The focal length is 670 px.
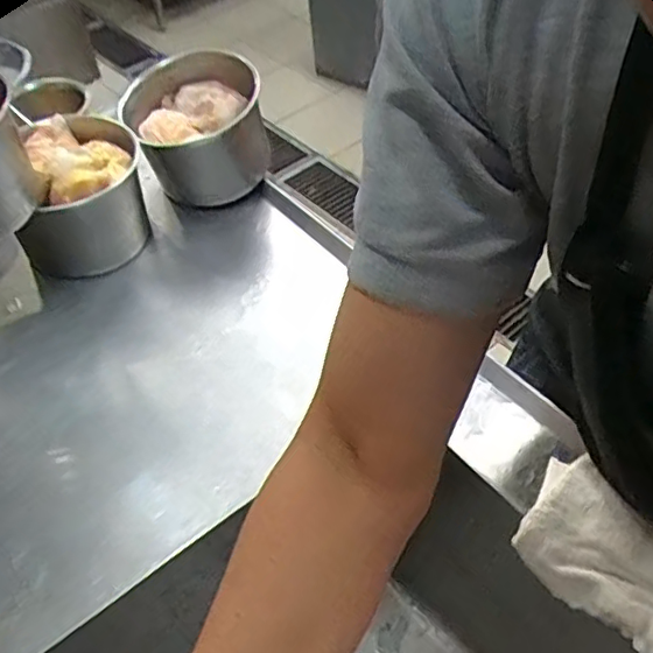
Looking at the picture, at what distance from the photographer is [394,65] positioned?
0.283 meters

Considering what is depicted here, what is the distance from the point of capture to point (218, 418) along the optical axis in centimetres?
57.9

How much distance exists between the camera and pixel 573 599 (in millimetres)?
479

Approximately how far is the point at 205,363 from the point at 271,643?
13.31 inches

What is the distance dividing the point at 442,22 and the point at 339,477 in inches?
8.30

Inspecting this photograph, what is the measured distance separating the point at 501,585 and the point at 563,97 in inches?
22.66

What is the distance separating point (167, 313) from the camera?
66.4 cm

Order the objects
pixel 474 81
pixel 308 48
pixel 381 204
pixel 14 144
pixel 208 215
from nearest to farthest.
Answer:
pixel 474 81 → pixel 381 204 → pixel 14 144 → pixel 208 215 → pixel 308 48

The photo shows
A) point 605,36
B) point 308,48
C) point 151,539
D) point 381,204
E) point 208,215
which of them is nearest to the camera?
point 605,36

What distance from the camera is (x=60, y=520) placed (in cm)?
51.6

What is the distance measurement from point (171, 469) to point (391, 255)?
0.327m

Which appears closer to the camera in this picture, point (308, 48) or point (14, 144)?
point (14, 144)

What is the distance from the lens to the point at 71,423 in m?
0.570

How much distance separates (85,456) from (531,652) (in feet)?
1.509

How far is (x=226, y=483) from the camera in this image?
541 mm

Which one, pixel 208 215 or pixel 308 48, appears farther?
pixel 308 48

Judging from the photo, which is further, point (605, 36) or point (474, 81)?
point (474, 81)

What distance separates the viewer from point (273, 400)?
59.4 centimetres

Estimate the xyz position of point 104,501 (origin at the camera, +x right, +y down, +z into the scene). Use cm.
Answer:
(-17.5, 13.8, 52.3)

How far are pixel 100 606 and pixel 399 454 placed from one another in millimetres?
285

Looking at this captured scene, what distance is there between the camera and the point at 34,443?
55.6 cm

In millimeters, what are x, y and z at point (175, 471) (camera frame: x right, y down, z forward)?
(-123, 118, 541)

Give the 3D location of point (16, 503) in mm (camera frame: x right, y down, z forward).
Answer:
(-245, 140, 526)
